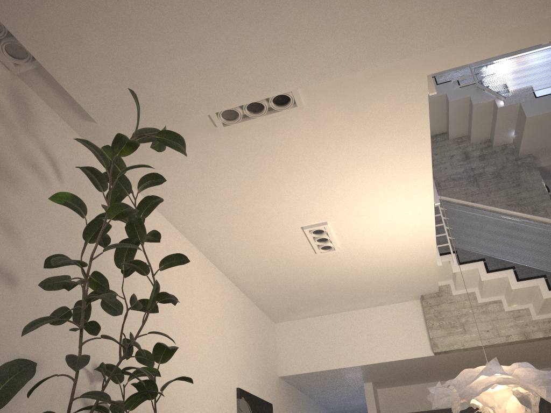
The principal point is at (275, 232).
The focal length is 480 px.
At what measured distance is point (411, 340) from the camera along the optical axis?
22.0ft

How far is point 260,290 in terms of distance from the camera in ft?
20.5

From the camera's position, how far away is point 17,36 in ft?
8.63

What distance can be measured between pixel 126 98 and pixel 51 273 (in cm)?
121

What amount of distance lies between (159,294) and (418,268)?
4173mm

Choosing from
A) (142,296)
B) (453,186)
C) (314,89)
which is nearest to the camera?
(314,89)

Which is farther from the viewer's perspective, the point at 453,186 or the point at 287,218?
the point at 453,186

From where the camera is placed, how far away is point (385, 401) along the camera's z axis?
821cm

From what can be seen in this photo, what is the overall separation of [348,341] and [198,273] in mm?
2924

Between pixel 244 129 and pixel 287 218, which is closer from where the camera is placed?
pixel 244 129

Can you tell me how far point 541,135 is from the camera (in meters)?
6.89

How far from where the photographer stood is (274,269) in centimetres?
574

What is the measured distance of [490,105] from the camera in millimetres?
6918

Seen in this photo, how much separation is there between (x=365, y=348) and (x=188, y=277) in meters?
3.23

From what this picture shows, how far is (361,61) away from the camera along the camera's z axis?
2.92 m

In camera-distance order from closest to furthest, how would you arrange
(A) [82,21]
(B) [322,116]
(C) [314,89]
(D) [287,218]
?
1. (A) [82,21]
2. (C) [314,89]
3. (B) [322,116]
4. (D) [287,218]

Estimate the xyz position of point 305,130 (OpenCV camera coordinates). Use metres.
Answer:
(0.23, -0.78, 3.63)

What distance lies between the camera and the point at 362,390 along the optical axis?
8330mm

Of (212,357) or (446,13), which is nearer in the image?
(446,13)

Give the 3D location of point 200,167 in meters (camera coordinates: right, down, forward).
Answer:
(-0.62, -0.54, 3.94)

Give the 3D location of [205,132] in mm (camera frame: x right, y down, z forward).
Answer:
(-526, -755, 3571)

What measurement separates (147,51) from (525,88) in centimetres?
585

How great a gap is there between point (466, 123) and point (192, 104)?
5.67 m
